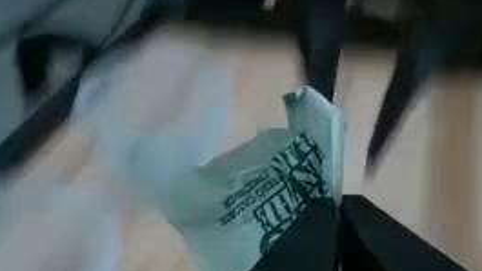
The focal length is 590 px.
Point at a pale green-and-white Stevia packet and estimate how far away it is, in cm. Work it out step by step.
Pixel: (235, 204)
Edge pixels: (189, 246), (342, 120)
Size in the image = √((342 - 189)² + (246 - 120)²) = 198 px
Actual size ≈ 4.3 cm
Distance from the camera = focal length · actual size / size in the image = 590 · 4.3 / 198 = 12.8 cm
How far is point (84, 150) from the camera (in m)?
0.486
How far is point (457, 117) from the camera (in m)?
0.538
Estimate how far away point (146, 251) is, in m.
0.397
